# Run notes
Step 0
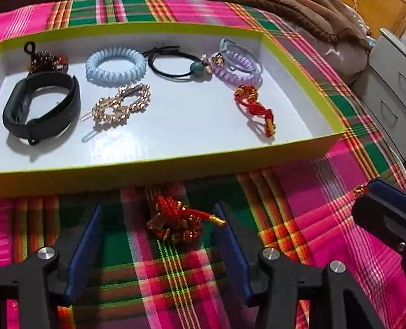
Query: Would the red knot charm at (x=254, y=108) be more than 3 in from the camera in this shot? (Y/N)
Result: Y
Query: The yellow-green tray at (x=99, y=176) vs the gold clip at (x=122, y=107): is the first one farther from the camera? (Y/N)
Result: N
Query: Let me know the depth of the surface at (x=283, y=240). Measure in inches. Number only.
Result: 5.6
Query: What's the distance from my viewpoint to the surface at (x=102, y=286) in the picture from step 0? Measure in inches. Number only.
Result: 4.0
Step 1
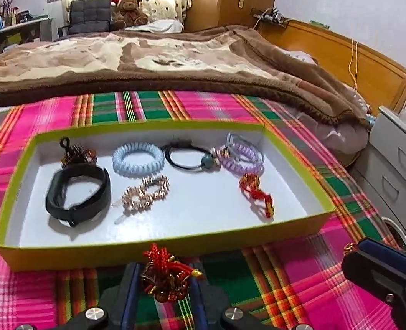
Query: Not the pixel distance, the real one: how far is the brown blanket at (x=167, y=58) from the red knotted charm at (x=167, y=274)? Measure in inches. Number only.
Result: 39.3
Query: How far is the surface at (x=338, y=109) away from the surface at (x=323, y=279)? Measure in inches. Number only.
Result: 29.5
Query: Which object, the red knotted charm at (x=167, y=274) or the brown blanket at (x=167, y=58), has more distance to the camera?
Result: brown blanket
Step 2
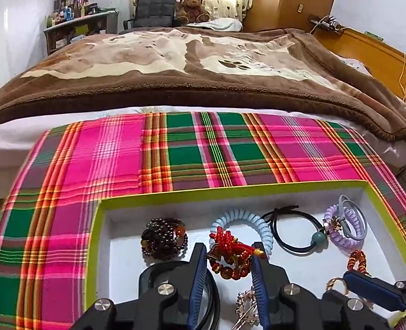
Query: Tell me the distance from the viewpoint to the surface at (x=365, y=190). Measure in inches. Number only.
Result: 7.6
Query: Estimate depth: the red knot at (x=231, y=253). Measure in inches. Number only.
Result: 4.4
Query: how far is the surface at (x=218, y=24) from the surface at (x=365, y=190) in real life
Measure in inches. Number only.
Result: 90.8
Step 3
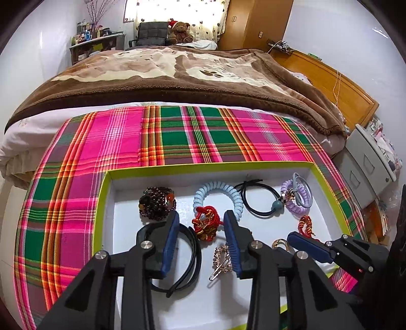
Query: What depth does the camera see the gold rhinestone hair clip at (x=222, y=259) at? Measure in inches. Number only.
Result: 5.0
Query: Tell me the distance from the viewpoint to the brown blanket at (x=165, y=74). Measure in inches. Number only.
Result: 21.8
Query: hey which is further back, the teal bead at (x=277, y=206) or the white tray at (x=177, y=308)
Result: teal bead
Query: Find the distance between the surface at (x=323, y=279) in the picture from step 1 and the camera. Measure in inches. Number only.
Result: 6.8
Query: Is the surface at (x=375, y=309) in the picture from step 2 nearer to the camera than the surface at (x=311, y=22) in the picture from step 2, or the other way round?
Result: surface at (x=375, y=309) in the picture from step 2
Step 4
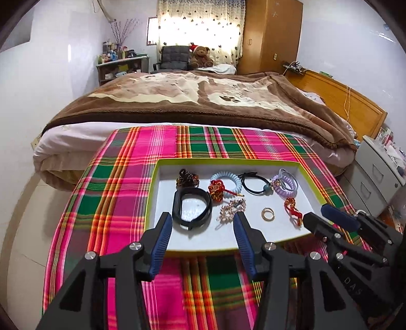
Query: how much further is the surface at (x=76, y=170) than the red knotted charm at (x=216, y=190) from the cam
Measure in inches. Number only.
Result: 9.9
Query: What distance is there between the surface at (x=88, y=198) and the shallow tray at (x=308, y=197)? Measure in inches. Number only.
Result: 15.5
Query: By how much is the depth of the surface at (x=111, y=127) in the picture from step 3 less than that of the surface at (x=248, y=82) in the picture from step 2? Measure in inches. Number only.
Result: 13.4
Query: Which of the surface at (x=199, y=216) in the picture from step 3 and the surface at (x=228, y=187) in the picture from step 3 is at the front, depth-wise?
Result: surface at (x=199, y=216) in the picture from step 3
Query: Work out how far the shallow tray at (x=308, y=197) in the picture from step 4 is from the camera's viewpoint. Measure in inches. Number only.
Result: 9.8
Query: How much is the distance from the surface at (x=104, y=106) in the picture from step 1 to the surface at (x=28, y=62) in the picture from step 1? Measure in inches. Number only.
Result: 28.5
